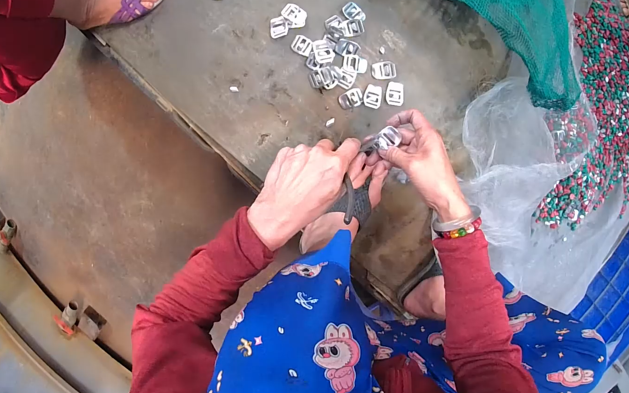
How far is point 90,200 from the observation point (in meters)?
0.676

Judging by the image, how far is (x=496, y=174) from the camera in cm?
40.8

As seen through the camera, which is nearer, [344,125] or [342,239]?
[342,239]

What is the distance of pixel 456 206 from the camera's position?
0.949 feet

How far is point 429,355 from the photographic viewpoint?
1.258 ft

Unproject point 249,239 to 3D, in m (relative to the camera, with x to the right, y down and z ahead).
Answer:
(-0.063, 0.041, 0.270)

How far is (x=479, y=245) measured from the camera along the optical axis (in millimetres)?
284

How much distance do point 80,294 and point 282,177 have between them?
118.8 centimetres

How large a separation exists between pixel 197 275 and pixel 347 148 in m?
0.208

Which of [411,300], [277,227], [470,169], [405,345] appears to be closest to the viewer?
[277,227]

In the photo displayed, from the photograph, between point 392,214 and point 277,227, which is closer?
point 277,227

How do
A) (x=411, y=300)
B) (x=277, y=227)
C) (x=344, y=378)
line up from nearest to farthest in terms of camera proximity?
(x=344, y=378)
(x=277, y=227)
(x=411, y=300)

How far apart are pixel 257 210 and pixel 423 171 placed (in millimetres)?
182

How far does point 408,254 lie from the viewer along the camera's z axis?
55.2 centimetres

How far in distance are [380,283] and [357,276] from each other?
0.170 ft

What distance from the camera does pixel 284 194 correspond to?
28.3cm

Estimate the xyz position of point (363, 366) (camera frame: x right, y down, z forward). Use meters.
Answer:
(0.037, 0.124, 0.180)

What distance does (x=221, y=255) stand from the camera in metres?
0.277

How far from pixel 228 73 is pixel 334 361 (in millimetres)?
438

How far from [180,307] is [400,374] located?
25.6cm

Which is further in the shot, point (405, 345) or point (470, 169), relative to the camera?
point (470, 169)

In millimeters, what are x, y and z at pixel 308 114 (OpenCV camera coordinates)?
(-9, -134, 457)

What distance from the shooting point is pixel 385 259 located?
553mm
